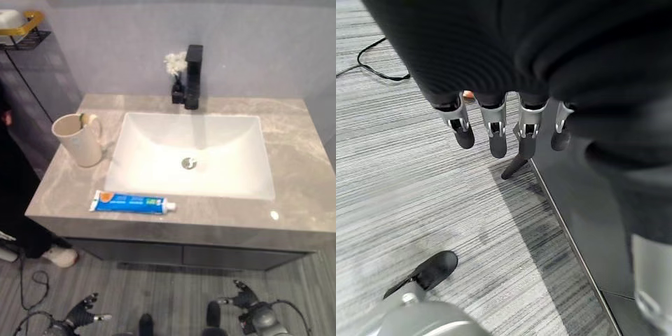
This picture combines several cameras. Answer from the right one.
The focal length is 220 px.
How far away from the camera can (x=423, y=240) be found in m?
0.54

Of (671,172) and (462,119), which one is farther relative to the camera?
(462,119)

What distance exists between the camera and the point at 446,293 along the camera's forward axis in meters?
0.52

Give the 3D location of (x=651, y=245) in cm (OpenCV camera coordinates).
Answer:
(4.6, 2.4, 6.4)

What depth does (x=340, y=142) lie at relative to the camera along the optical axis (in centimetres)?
55.2

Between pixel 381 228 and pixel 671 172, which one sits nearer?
pixel 671 172

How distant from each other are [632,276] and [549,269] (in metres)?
0.34

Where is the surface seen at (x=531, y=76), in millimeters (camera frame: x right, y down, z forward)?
(9, -30, 72)

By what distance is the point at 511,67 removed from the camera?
0.236 feet

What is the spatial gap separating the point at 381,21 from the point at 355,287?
1.951ft

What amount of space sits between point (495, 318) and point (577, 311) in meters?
0.25

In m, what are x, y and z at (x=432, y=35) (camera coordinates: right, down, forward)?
(-0.019, -0.036, 0.063)

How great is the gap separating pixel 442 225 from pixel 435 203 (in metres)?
0.06

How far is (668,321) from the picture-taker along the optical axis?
0.07 metres

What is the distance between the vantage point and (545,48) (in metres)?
0.06

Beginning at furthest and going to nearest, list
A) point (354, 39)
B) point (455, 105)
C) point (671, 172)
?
1. point (354, 39)
2. point (455, 105)
3. point (671, 172)

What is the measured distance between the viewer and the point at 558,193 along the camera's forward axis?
40.3 centimetres

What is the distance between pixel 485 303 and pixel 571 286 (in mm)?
266

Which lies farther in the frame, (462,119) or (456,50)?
(462,119)

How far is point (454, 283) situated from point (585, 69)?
58.5cm

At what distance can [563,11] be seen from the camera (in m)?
0.05

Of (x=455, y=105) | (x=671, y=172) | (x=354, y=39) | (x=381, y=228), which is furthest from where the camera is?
(x=354, y=39)

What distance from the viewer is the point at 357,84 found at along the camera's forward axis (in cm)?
60.5
